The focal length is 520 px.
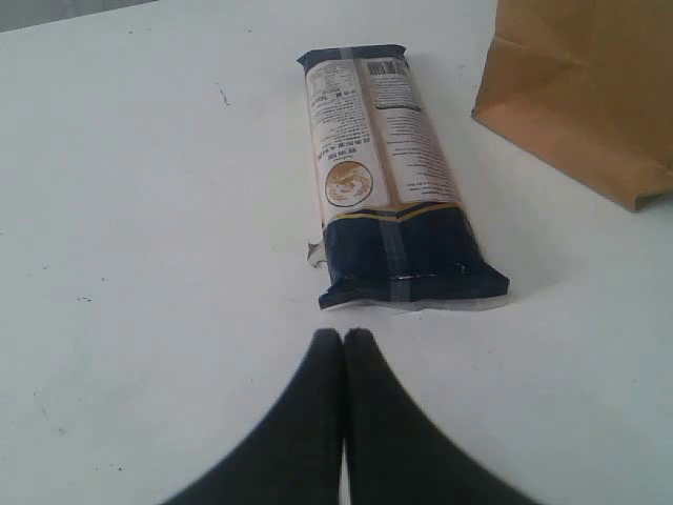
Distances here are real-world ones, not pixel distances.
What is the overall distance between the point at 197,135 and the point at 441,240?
0.758ft

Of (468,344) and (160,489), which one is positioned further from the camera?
(468,344)

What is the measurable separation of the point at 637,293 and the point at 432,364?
0.12 m

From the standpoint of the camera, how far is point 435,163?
0.33 metres

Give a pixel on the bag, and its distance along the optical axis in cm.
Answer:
[584,95], 31.8 cm

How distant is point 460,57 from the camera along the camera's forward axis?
0.48 meters

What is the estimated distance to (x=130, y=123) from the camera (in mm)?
432

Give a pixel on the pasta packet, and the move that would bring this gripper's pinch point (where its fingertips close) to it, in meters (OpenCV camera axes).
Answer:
[384, 174], offset (0.028, -0.065, 0.197)

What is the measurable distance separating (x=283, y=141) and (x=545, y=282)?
0.22m

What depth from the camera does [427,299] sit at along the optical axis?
273 mm

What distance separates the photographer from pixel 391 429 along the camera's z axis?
0.08 meters

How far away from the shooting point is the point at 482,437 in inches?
8.93

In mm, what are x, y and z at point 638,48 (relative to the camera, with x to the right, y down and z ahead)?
(158, -94, 272)

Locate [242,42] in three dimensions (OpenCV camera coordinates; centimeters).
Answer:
(-9.6, -19.1, 53.4)

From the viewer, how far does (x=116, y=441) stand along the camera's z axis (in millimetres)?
237

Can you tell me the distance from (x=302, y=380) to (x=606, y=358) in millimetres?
211

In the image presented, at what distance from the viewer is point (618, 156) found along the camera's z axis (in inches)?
12.44

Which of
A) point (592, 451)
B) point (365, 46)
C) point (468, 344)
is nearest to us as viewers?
point (592, 451)

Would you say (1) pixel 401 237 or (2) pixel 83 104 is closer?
(1) pixel 401 237
